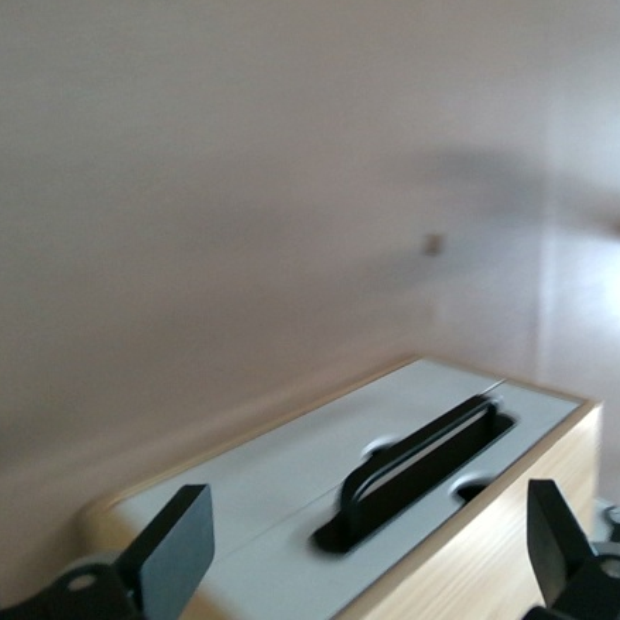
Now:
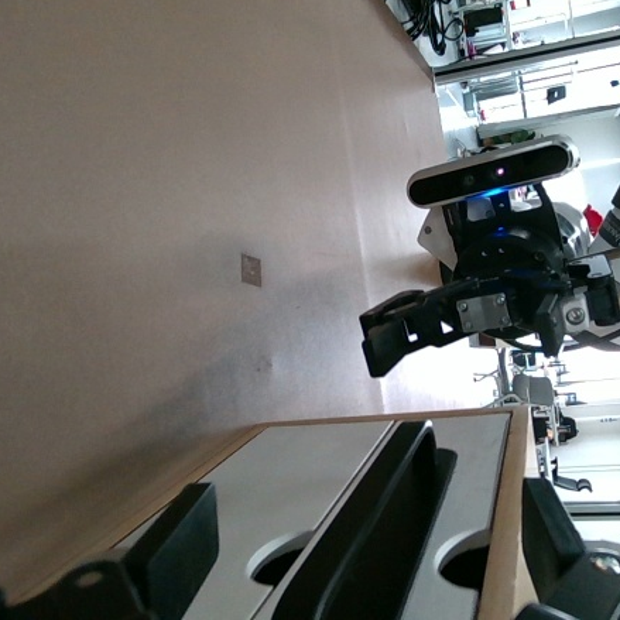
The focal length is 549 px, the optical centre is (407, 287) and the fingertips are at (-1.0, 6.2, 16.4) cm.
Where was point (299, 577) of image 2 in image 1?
[367, 463]
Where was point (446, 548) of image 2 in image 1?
[467, 477]
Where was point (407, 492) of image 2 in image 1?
[476, 433]
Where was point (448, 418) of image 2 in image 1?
[534, 393]
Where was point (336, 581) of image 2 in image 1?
[383, 471]
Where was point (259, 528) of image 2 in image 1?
[376, 428]
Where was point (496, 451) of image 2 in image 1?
[544, 430]
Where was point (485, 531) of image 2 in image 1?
[494, 476]
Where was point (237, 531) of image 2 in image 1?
[367, 425]
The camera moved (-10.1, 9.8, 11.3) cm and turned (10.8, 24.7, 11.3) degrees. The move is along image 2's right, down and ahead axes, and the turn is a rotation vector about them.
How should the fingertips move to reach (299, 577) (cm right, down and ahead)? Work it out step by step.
Same point in image 1: (367, 463)
Lens distortion: small
With the camera's turn undone = (367, 463) rotated by (-10.8, -24.7, -11.3) degrees = (147, 652)
Disparity in x = 147 − 299 = -152 px
Pixels from centre = 147 − 407 = -260 px
Depth = (focal length × move right − pixels from centre × move ahead) / disparity = (549 × (-10.1) − (-260) × 11.3) / (-152) = (-5544.9 − (-2938)) / (-152) = -2606.9 / (-152) = 17.2 cm
Right of the camera = (x − centre x) × depth / focal length = (299 − 407) × 17.2 / 549 = -3.4 cm
Down from the camera = (y − centre y) × depth / focal length = (577 − 287) × 17.2 / 549 = 9.1 cm
From the fingertips = (right, down, depth) − fingertips = (-3.4, 9.1, 17.2) − (-1.0, 6.2, 16.4) = (-2.4, 2.9, 0.8) cm
Between the fingers? no
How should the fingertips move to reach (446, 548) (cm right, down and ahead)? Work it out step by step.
Same point in image 1: (467, 477)
Lens distortion: small
With the camera's turn undone = (467, 477) rotated by (-10.8, -24.7, -11.3) degrees = (273, 619)
Disparity in x = 273 − 446 = -173 px
Pixels from centre = 273 − 407 = -134 px
Depth = (focal length × move right − pixels from centre × move ahead) / disparity = (549 × (-10.1) − (-134) × 11.3) / (-173) = (-5544.9 − (-1514.2)) / (-173) = -4030.7 / (-173) = 23.3 cm
Right of the camera = (x − centre x) × depth / focal length = (446 − 407) × 23.3 / 549 = 1.7 cm
Down from the camera = (y − centre y) × depth / focal length = (548 − 287) × 23.3 / 549 = 11.1 cm
From the fingertips = (right, down, depth) − fingertips = (1.7, 11.1, 23.3) − (-1.0, 6.2, 16.4) = (2.7, 4.9, 6.9) cm
Between the fingers? no
